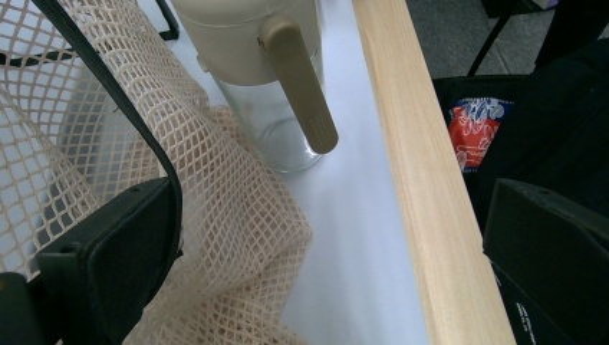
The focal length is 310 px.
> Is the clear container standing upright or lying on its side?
Standing upright
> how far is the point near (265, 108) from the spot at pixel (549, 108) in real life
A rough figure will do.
Around 306 millimeters
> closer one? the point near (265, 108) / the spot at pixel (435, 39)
The point near (265, 108)
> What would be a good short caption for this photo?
Gripper above a netting-strewn tabletop
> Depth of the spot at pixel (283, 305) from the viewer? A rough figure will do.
Around 207 millimeters
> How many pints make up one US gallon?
8 pints
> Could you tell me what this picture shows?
Two dark gripper fingers frame a white table with a pale wooden edge, a beige net and a clear container with a beige top and handle, with dark fabric off to the right.
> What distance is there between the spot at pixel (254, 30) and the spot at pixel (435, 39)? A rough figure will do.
Around 1153 millimeters
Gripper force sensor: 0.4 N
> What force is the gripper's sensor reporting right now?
0.4 N
